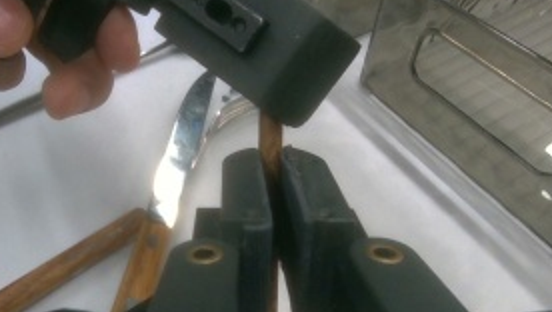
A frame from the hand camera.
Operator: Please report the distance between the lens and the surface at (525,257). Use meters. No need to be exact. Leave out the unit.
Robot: 0.21
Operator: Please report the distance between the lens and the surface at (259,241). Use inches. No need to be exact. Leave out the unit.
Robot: 3
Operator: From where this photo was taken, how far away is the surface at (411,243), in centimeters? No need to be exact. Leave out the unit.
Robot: 21
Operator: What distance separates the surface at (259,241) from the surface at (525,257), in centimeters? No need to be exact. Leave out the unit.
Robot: 18
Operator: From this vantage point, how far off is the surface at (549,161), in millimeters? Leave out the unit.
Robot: 191
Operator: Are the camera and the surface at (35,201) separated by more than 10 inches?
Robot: No.
